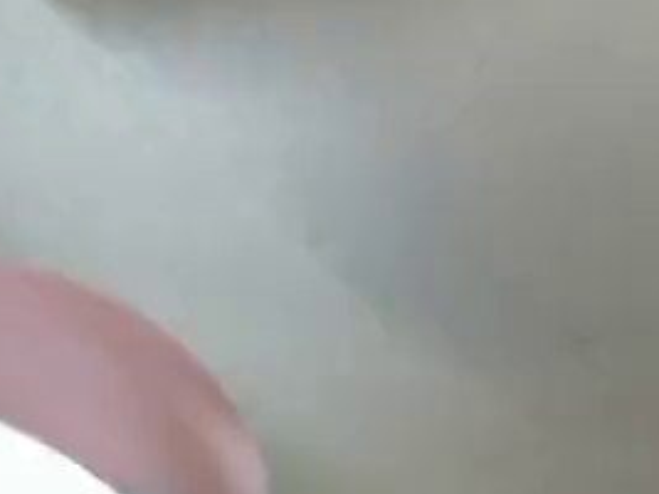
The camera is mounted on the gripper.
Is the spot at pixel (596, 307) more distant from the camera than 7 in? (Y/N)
Y
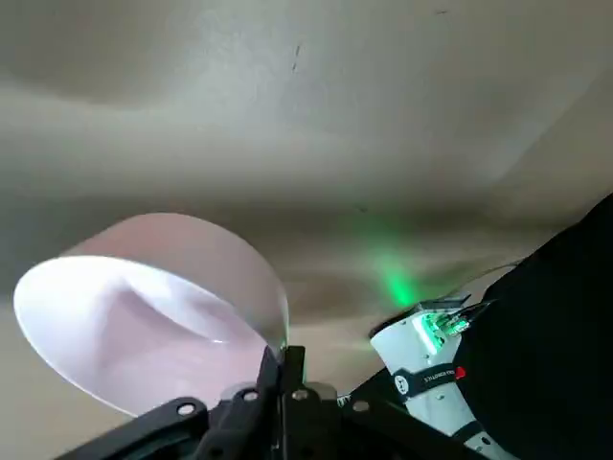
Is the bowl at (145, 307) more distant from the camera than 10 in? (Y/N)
N
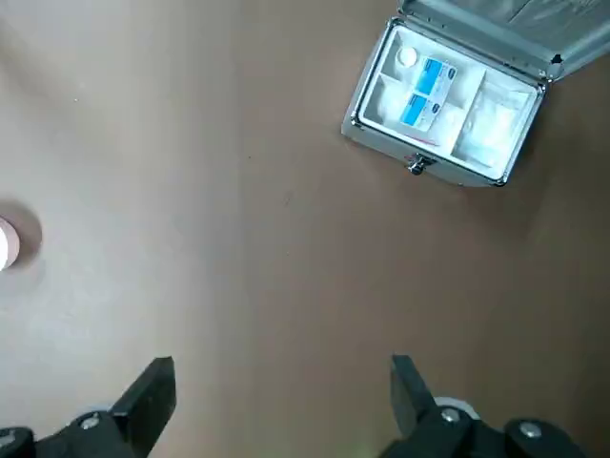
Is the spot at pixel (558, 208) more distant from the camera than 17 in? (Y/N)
Y
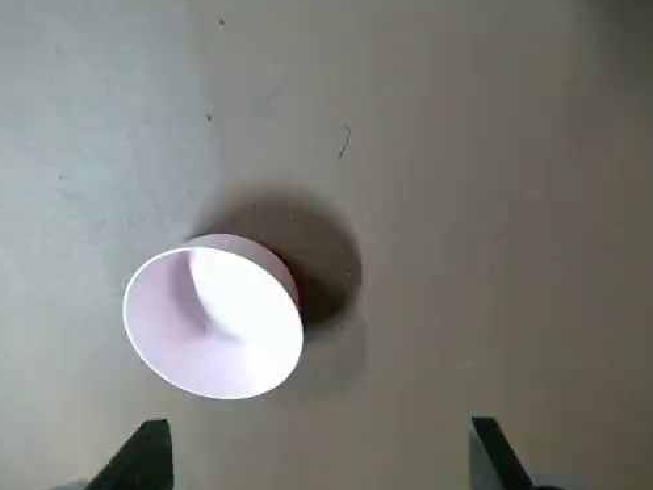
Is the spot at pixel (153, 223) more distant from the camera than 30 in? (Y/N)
N
